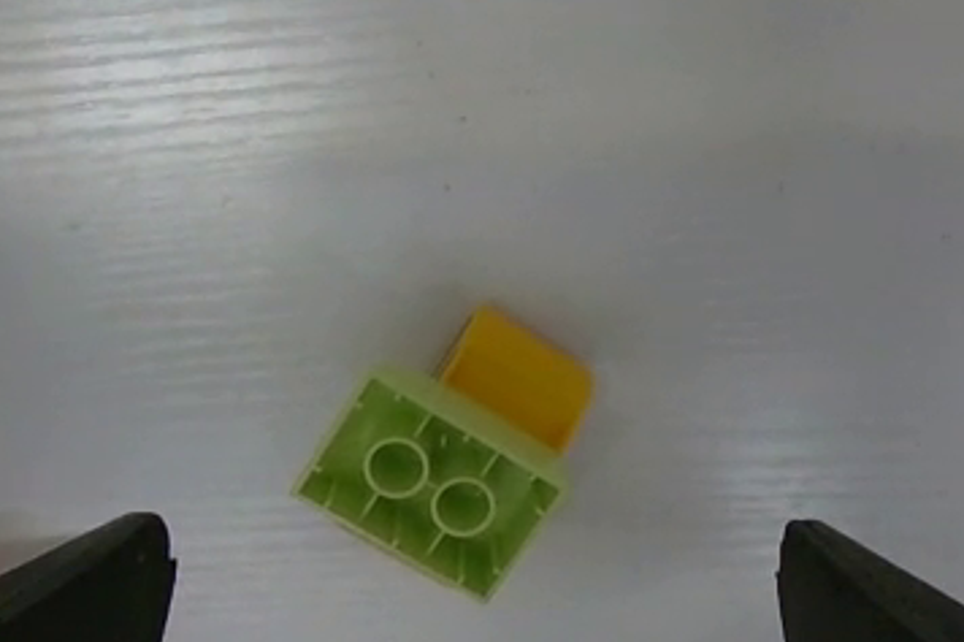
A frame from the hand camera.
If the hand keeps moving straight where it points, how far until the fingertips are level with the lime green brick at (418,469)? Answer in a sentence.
The axial distance from the jaws to the lime green brick at (418,469) is 2.0 inches.

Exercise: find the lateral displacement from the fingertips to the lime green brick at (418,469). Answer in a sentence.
Relative to the jaws, the side-to-side position of the lime green brick at (418,469) is 0.5 inches left.

